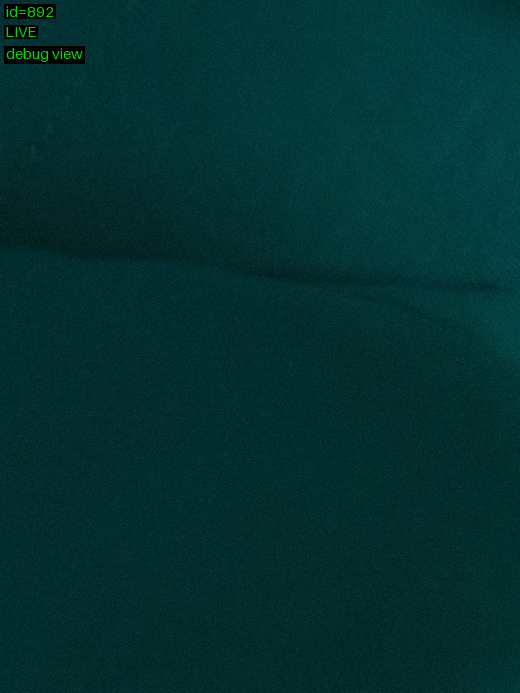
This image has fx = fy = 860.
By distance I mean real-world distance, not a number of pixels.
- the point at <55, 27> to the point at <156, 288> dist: 3 centimetres.
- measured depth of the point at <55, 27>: 8 centimetres.
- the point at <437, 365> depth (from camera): 10 centimetres.
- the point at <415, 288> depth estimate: 10 centimetres.
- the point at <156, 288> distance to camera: 9 centimetres.
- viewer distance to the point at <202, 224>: 9 centimetres.
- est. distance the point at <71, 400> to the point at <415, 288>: 4 centimetres.
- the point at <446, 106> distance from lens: 9 centimetres.
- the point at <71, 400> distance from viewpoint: 8 centimetres.
